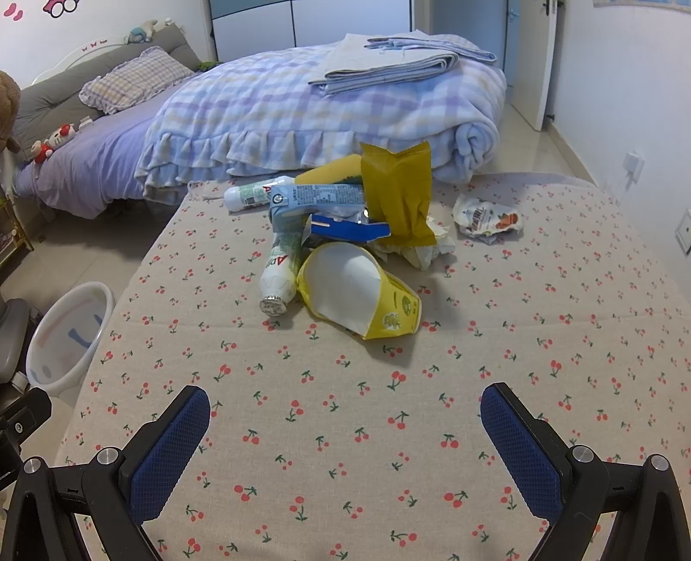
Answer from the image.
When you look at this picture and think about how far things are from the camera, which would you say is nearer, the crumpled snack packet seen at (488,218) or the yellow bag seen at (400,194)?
It's the yellow bag.
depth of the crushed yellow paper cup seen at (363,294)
24.0 cm.
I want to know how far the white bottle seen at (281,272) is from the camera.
Roughly 29.1 cm from the viewpoint.
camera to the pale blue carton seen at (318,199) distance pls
Somewhere near 28.4 cm.
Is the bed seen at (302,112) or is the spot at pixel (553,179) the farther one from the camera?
The spot at pixel (553,179), I'd say.
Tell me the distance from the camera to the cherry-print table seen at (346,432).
It's 21.7 cm away.
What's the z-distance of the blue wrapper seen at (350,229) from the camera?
The camera is 24.9 cm from the blue wrapper seen at (350,229).
